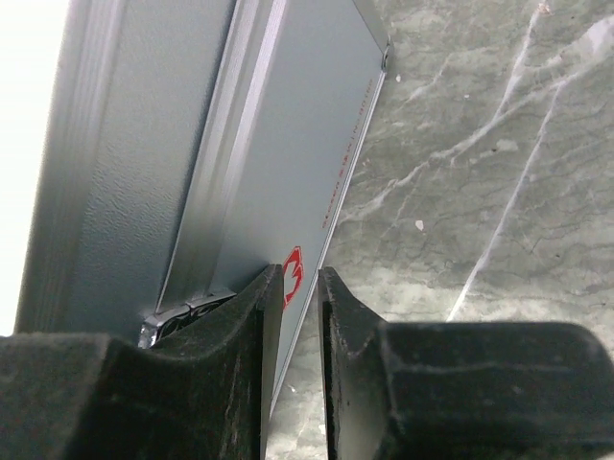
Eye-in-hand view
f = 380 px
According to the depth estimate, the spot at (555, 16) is 16 cm from the camera.
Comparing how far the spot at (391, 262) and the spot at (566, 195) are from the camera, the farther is the spot at (391, 262).
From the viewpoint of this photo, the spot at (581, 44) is 16 cm away.
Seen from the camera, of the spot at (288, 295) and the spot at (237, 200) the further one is the spot at (288, 295).
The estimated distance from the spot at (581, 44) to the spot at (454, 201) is 8 cm.
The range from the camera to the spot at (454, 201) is 18 cm.
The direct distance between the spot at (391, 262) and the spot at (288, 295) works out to 6 cm.
